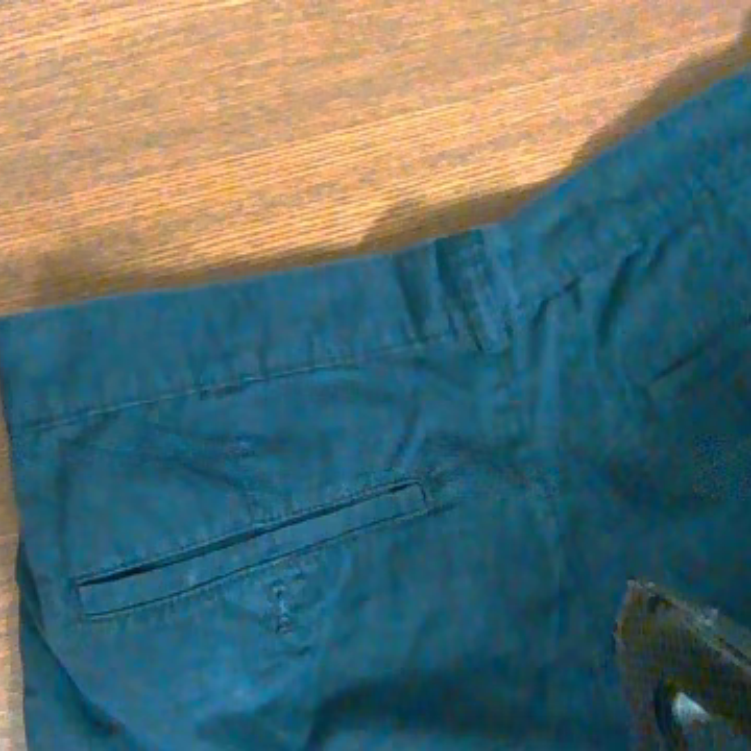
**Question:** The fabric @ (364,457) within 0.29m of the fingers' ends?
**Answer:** Yes

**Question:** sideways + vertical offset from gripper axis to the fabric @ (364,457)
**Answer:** 0.029m to the right, then 0.080m down

